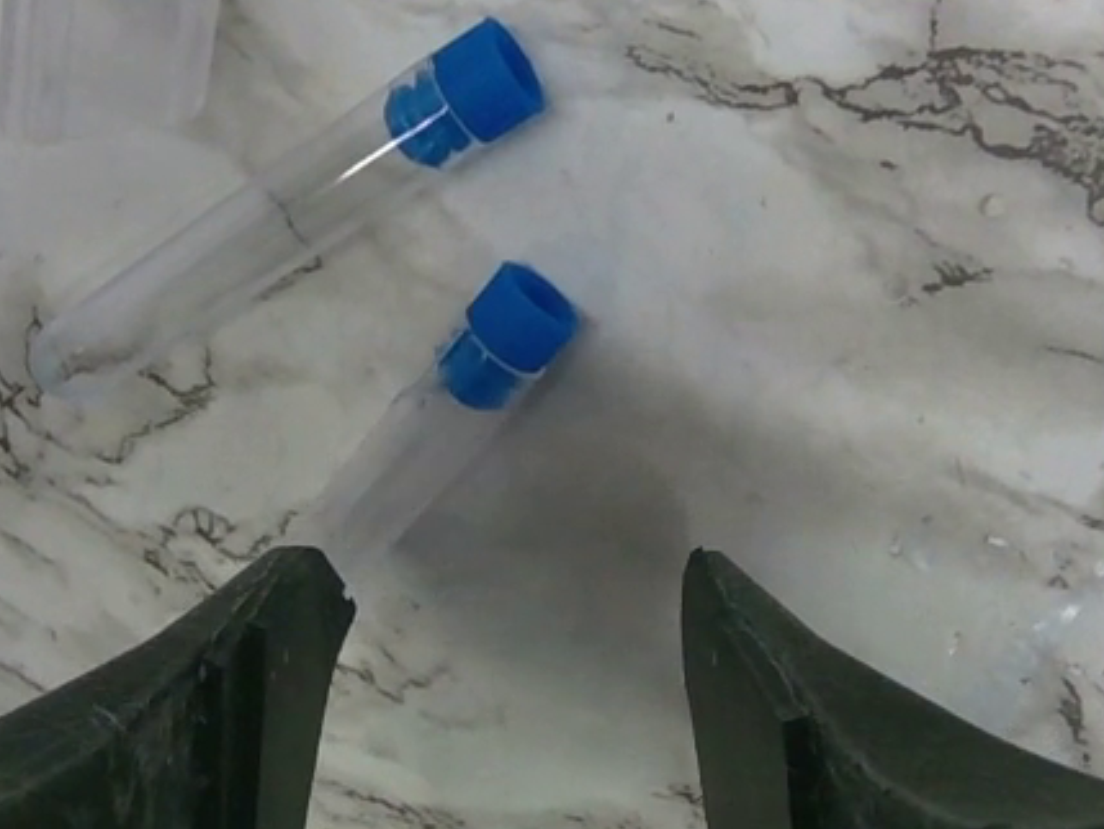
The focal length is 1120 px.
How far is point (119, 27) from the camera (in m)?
0.148
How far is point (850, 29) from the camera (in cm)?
13.0
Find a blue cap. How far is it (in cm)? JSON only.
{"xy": [523, 320], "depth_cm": 14.2}
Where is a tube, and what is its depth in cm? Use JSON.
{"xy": [464, 96], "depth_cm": 13.1}
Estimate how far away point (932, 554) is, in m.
0.150
